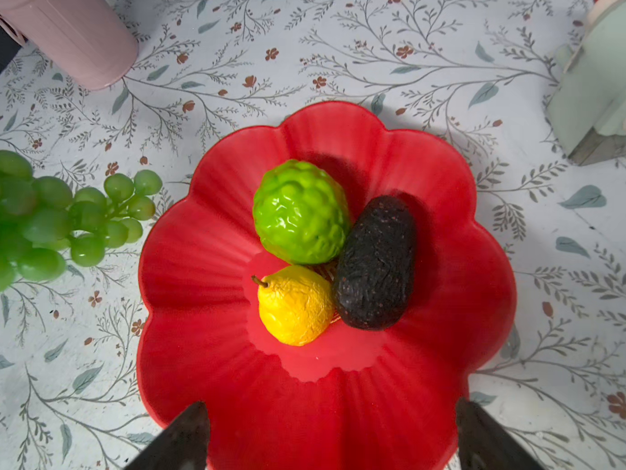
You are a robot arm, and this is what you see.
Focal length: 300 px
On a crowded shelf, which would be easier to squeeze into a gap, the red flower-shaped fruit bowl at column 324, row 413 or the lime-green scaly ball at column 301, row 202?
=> the lime-green scaly ball
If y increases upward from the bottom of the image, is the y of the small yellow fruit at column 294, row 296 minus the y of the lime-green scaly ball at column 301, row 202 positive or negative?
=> negative
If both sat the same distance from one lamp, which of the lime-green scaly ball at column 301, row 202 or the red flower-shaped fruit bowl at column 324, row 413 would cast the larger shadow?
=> the red flower-shaped fruit bowl
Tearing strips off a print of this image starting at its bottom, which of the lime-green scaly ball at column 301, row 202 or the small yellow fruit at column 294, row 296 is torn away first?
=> the small yellow fruit
